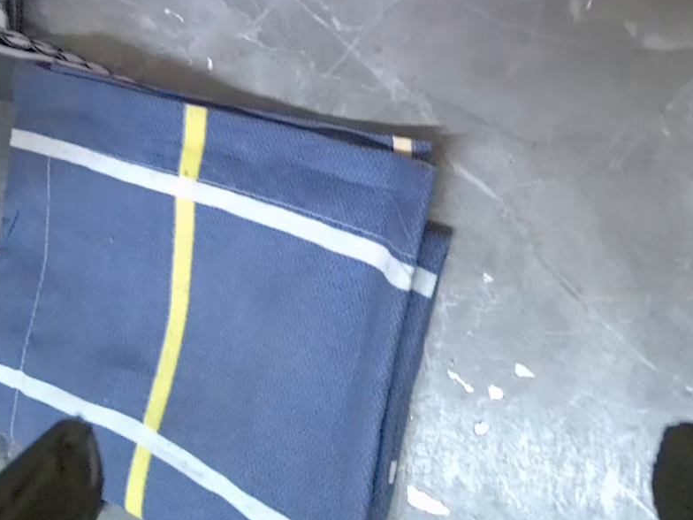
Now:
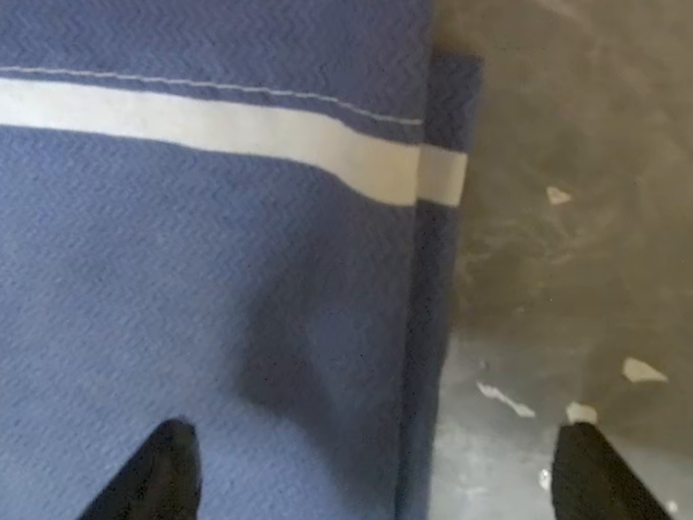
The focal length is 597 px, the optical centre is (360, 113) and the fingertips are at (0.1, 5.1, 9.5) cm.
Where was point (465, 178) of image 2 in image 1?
[434, 282]
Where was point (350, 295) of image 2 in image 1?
[378, 327]
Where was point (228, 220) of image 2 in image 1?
[333, 284]
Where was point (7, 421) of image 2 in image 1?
[217, 361]
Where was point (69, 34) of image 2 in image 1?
[287, 188]
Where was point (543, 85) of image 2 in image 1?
[482, 226]
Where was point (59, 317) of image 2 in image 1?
[249, 315]
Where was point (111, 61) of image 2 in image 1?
[301, 203]
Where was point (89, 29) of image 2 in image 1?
[296, 188]
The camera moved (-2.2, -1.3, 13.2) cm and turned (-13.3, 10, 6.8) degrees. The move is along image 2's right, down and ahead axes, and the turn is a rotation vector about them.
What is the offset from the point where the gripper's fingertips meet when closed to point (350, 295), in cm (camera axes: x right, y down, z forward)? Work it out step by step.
Match in image 1: (378, 327)
Lens distortion: small, but non-square pixels can throw off triangulation
Depth ≈ 9.7 cm
Right of the camera ≈ -0.2 cm
Down from the camera ≈ 2.8 cm
Offset = (right, down, depth) − fingertips = (-0.2, 2.8, 9.7) − (0.1, 5.1, 9.5) = (-0.3, -2.3, 0.2) cm
Would the fingertips close on that exact spot? no
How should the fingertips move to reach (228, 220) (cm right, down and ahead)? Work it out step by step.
Match in image 1: (333, 284)
Lens distortion: small, but non-square pixels can throw off triangulation
Depth ≈ 10.2 cm
Right of the camera = (x − centre x) × depth / focal length = (228 − 360) × 10.2 / 597 = -2.3 cm
Down from the camera = (y − centre y) × depth / focal length = (220 − 113) × 10.2 / 597 = 1.8 cm
Offset = (right, down, depth) − fingertips = (-2.3, 1.8, 10.2) − (0.1, 5.1, 9.5) = (-2.4, -3.3, 0.7) cm
Would the fingertips close on that exact spot? no
